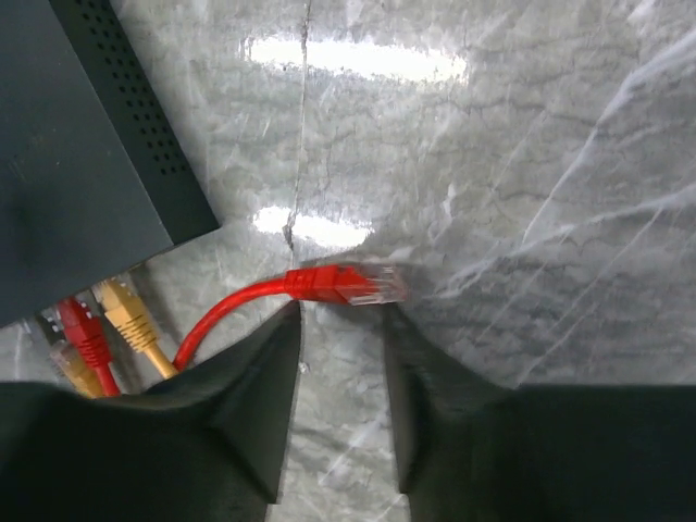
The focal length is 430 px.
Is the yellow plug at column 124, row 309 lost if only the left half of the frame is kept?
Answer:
no
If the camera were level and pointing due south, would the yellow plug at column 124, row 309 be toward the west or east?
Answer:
east
